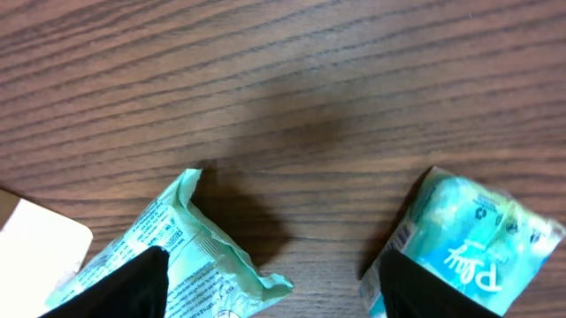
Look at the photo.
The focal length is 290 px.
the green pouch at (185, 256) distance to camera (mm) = 125
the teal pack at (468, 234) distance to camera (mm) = 118
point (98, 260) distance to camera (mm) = 141
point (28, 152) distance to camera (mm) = 159
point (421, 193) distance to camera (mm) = 132
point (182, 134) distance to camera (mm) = 149
